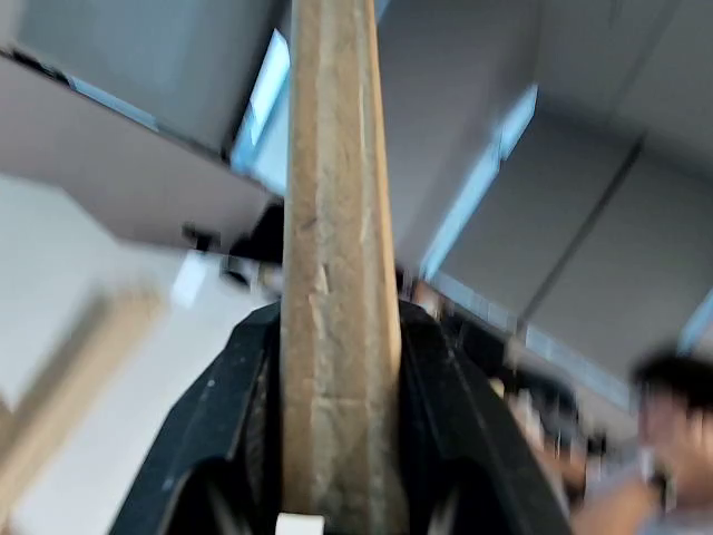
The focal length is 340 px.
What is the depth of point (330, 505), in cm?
6.0
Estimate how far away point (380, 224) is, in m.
0.072
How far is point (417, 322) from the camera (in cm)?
7.3
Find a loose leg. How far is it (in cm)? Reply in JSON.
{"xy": [335, 168], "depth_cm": 7.5}
